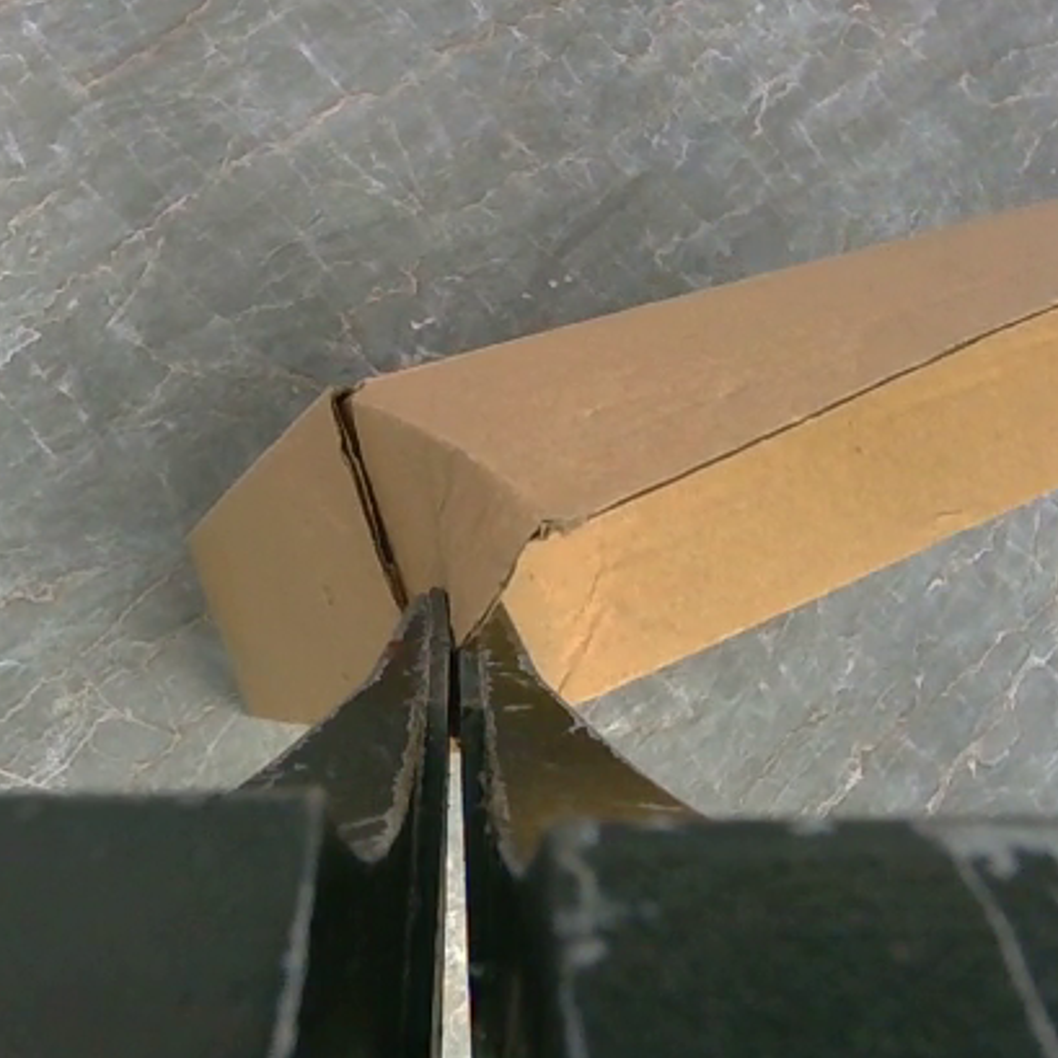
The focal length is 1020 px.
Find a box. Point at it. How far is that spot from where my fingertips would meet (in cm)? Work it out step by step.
Where the fingertips would meet: pixel (455, 624), depth ≈ 14.9 cm
Box: pixel (647, 477), depth ≈ 13.9 cm
Ahead = object depth - fingertip depth = 13.9 - 14.9 = -1.0 cm
Right of the fingertips ≈ 2.6 cm
Down from the fingertips ≈ -2.1 cm
Straight-line distance = sqrt(ahead^2 + right^2 + down^2) = sqrt((-1.0)^2 + 2.6^2 + (-2.1)^2) = 3.5 cm
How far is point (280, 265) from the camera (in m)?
0.350
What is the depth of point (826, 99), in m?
0.465
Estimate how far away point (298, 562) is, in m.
0.215
